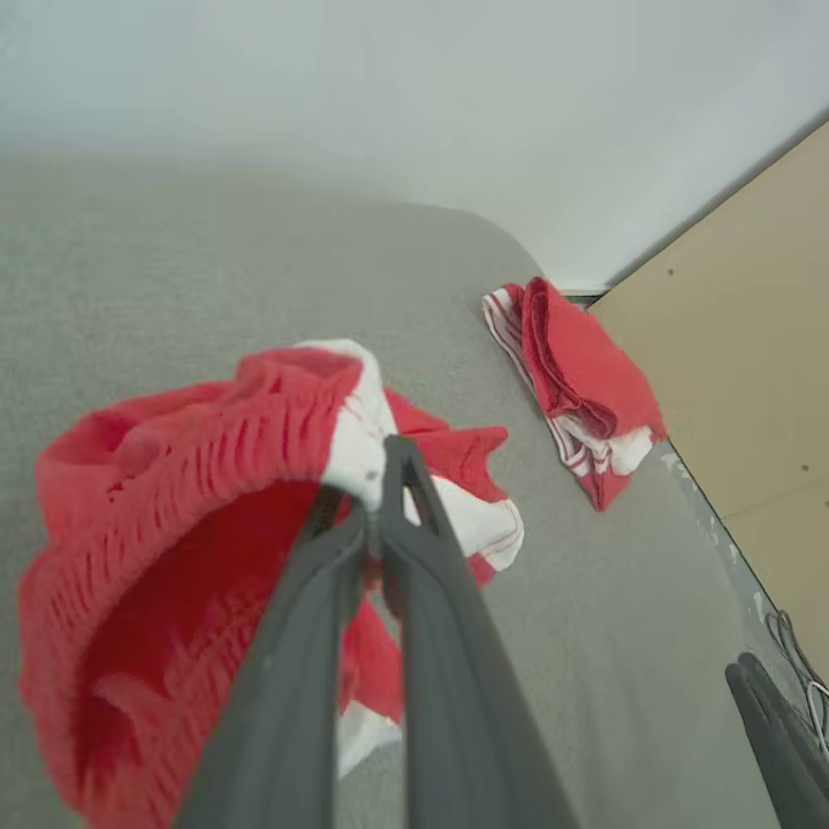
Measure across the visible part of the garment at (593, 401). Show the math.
Actual span: about 16.9 cm
Endpoints: (529, 283), (632, 471)
Apparent span = sqrt((632 - 529)^2 + (471 - 283)^2) = 214 px
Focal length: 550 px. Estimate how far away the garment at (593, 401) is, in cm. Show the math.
Depth = focal length * actual span / apparent span = 550 * 16.9 / 214 = 43.4 cm
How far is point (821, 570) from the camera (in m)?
1.079
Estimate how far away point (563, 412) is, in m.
0.432
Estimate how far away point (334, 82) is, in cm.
48.9
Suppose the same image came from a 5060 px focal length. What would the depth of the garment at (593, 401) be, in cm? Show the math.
Depth = focal length * actual span / apparent span = 5060 * 16.9 / 214 = 399.6 cm
